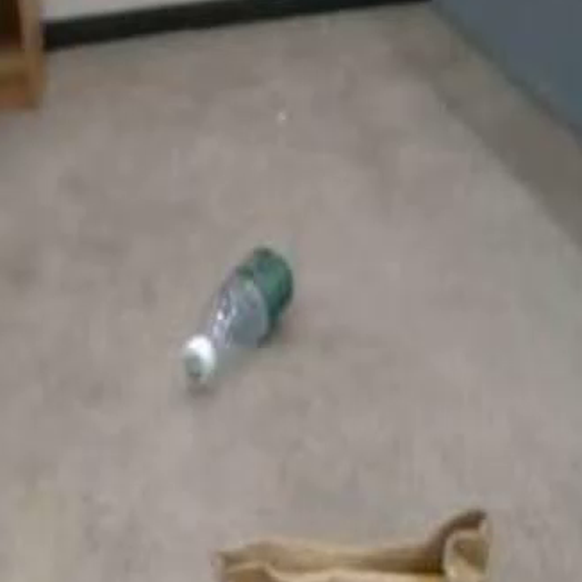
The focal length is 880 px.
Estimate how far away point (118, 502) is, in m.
0.734
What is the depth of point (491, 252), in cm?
100.1
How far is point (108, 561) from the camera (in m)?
0.683
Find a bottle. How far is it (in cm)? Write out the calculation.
Position in the image: (249, 309)
Edge pixels: (196, 386), (282, 257)
Size in the image = sqrt((282 - 196)**2 + (386 - 257)**2) = 155 px
True size ~ 14.5 cm
Depth = focal length * true size / size in the image = 880 * 14.5 / 155 = 82.3 cm
